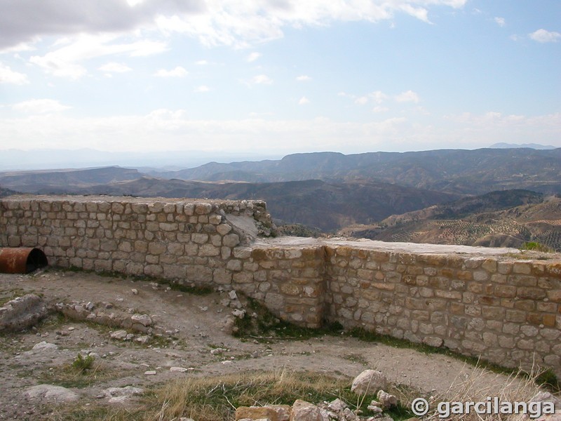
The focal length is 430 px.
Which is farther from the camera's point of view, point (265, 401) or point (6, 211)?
point (6, 211)

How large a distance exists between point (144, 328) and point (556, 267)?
19.1 feet

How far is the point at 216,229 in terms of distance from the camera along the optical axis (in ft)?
24.8

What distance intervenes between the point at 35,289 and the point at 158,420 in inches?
191

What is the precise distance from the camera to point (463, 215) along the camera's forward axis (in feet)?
137

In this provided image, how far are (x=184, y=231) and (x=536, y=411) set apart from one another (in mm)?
5811

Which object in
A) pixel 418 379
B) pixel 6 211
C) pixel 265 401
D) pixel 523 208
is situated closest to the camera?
pixel 265 401

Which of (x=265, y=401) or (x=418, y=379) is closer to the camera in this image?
(x=265, y=401)

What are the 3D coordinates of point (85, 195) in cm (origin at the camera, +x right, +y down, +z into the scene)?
(-481, -37, 1050)

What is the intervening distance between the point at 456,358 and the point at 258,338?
9.72ft

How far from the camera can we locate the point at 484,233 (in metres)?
28.4

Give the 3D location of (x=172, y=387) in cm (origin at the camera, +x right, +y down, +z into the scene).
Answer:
(-104, 171, 413)

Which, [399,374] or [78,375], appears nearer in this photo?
[78,375]

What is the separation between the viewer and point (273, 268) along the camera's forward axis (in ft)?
23.9

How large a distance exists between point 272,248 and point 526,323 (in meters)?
3.93

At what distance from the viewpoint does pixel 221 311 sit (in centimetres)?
707

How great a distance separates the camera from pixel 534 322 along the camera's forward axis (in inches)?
231

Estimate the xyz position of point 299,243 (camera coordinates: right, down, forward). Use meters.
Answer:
(0.35, 0.61, 7.76)

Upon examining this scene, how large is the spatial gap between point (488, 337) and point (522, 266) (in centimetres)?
113

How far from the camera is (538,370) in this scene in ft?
18.9

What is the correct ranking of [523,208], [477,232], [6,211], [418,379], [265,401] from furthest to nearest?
[523,208]
[477,232]
[6,211]
[418,379]
[265,401]

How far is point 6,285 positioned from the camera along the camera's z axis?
7.17m

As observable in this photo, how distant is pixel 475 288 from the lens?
621 centimetres
